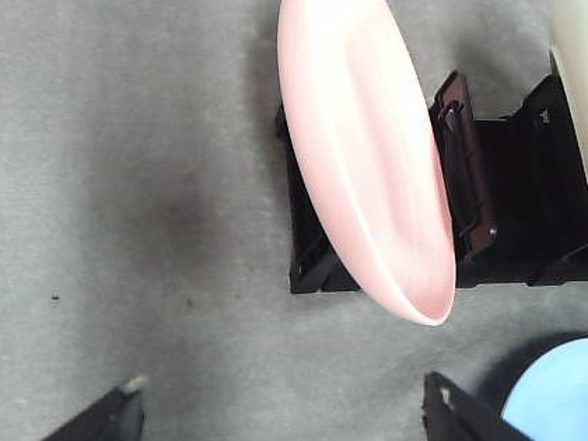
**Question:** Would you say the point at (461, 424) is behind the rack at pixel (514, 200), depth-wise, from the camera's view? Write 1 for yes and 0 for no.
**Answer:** 0

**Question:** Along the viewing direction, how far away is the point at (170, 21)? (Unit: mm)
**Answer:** Approximately 438 mm.

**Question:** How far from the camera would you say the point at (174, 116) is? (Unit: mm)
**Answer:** About 412 mm.

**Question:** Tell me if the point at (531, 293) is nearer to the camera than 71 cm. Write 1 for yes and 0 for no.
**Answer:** 1

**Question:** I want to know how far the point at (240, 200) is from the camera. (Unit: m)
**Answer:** About 0.400 m from the camera.

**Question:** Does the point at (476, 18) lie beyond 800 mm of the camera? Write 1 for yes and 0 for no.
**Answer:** 0

